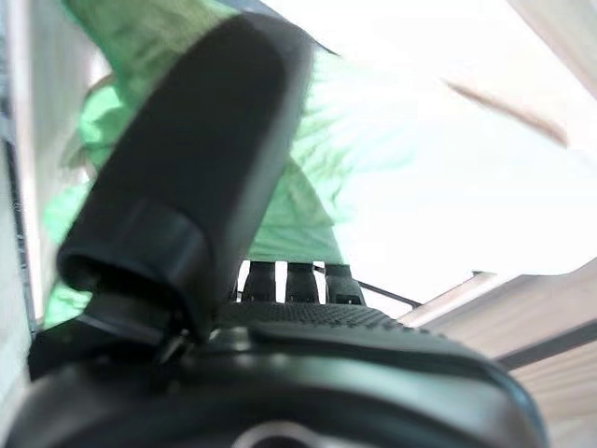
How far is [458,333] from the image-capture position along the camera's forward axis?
30.8cm

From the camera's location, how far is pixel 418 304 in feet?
1.080

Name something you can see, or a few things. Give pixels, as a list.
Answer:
- green leaves [373, 168]

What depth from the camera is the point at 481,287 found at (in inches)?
11.16
